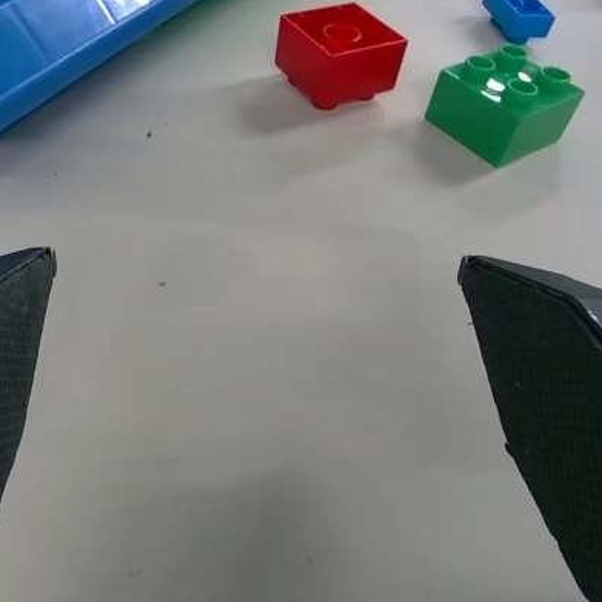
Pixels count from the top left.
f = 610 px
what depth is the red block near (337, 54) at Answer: Estimated at 195 millimeters.
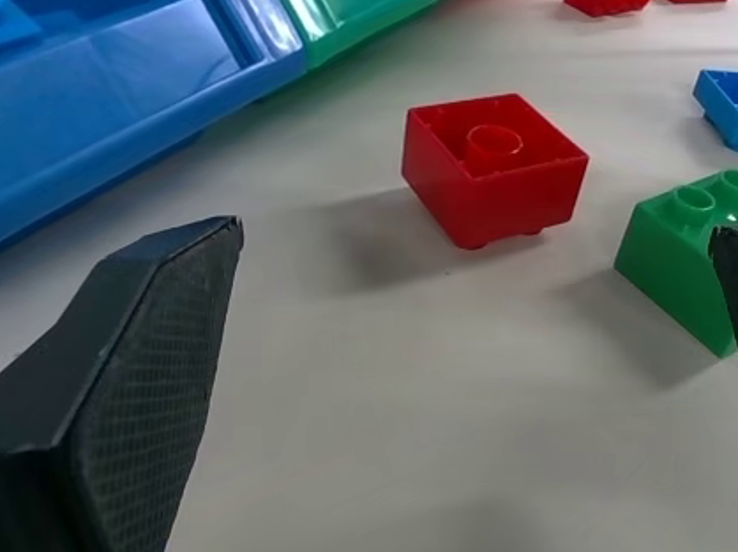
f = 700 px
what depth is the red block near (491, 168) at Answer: Estimated at 161 millimeters.
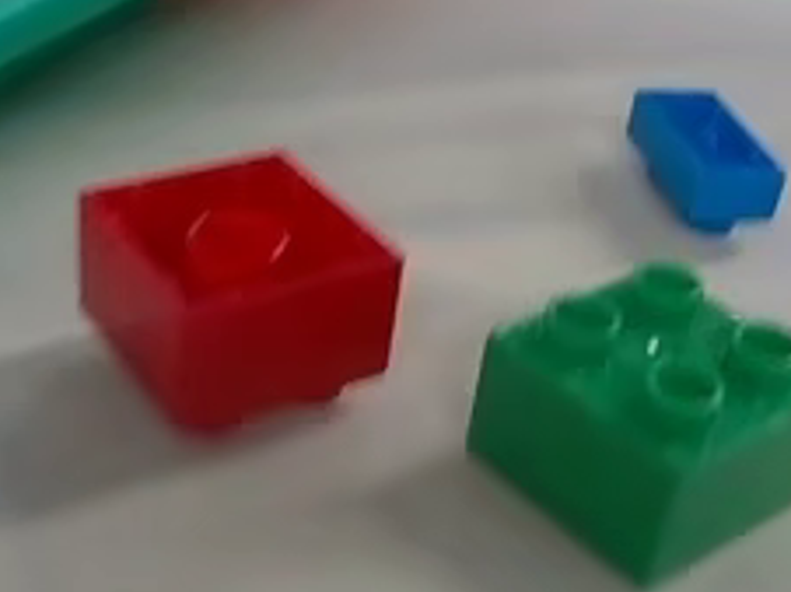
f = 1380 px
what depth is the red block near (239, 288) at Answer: Estimated at 179 millimeters.
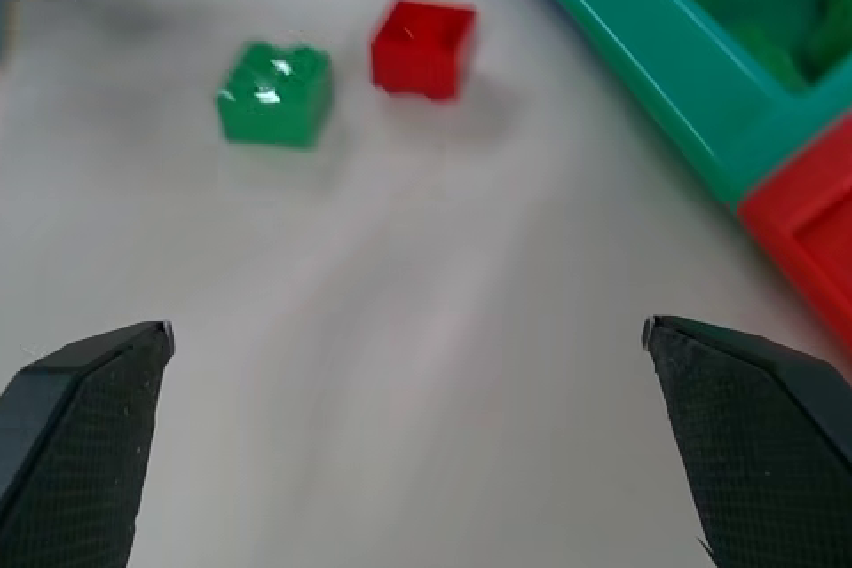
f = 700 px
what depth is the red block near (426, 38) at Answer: Estimated at 253 millimeters.
